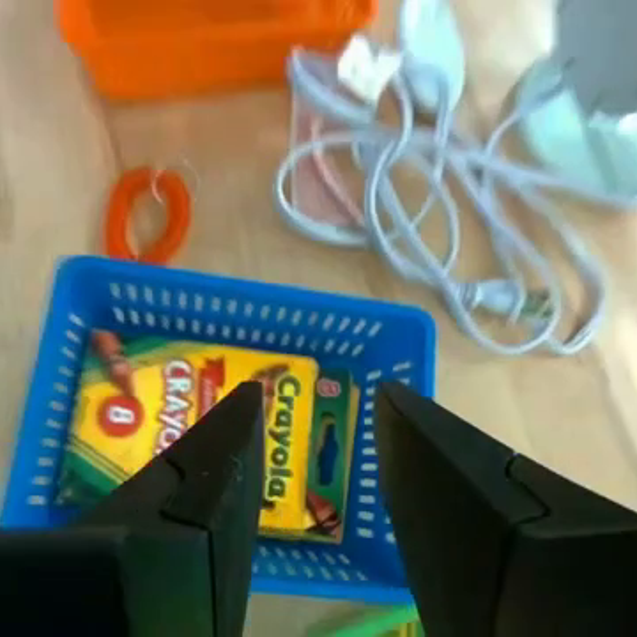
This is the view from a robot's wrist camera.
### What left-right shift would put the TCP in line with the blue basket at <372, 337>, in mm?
It's 30 mm right.

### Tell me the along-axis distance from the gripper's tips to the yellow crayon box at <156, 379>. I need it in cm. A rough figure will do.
12 cm ahead.

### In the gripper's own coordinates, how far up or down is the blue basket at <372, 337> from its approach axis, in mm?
Move the gripper 41 mm down.

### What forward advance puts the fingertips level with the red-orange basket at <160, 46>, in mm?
I'd say 201 mm.

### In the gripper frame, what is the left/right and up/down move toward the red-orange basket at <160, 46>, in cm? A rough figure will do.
You'd move 7 cm left and 8 cm up.

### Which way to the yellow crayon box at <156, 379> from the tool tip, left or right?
Looks like left.

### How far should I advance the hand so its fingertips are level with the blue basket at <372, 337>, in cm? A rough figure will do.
14 cm along the approach axis.

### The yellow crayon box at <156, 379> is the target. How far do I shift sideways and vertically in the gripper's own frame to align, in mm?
Move 61 mm left and 52 mm down.

